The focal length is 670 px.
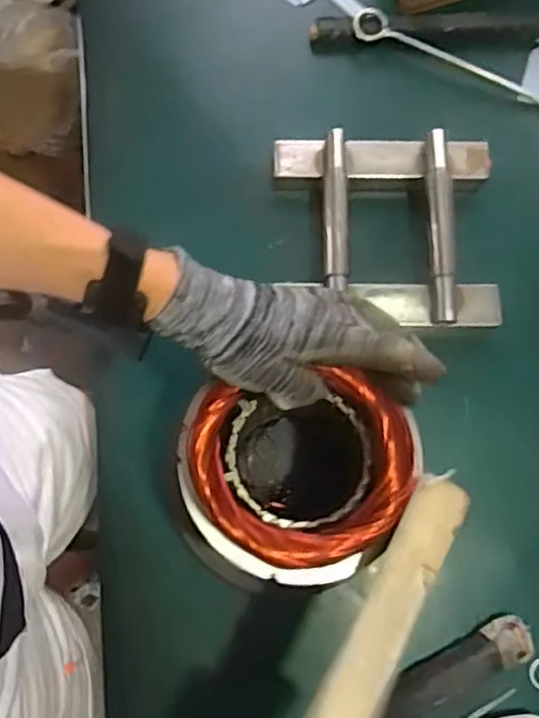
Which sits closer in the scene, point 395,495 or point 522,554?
point 395,495

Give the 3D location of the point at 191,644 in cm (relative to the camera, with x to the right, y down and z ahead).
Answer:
(-6.8, 24.2, 57.3)

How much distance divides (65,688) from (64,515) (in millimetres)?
144

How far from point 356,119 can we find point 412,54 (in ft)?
0.284

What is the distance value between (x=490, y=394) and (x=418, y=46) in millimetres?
343

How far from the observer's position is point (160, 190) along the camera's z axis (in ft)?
2.130

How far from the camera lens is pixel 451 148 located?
24.31 inches

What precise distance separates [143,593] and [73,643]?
3.47 inches

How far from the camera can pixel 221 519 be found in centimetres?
43.0

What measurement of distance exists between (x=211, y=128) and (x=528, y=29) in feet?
1.068

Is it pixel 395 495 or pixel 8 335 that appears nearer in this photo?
pixel 395 495

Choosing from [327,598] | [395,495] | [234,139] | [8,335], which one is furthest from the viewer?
[8,335]

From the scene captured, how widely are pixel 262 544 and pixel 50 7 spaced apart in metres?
1.130

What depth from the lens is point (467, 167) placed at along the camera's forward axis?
61.9cm

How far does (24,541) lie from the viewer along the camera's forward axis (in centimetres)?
49.1

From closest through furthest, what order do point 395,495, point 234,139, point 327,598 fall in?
point 395,495, point 327,598, point 234,139

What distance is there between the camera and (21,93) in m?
0.998

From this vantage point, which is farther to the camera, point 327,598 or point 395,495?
point 327,598

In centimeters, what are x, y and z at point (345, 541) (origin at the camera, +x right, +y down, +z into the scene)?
(4.3, 10.6, 39.8)

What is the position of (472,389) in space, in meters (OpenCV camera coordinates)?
(0.180, 0.027, 0.617)

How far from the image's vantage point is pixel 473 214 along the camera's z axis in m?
0.633

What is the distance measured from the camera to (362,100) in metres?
0.657

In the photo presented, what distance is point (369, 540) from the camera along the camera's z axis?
40.0 centimetres
